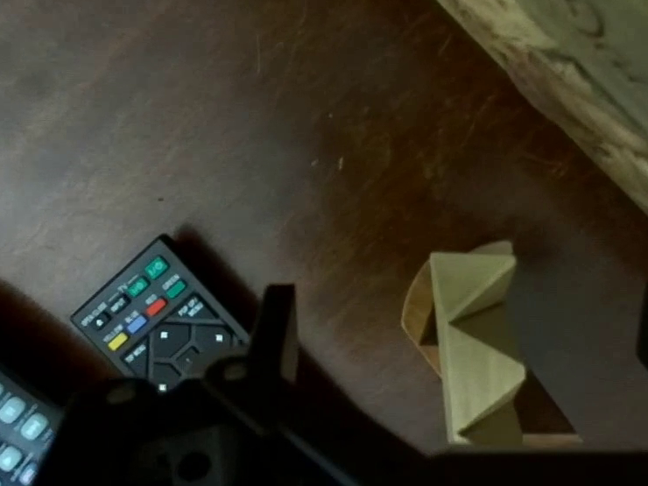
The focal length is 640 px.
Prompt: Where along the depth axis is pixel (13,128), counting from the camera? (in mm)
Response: About 237 mm

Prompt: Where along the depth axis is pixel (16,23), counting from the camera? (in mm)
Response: About 231 mm

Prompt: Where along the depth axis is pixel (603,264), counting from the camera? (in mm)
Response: About 231 mm

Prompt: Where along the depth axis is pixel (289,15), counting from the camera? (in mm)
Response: About 224 mm

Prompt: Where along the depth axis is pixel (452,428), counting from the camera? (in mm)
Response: About 195 mm

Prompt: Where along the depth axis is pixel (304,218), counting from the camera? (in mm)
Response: About 236 mm

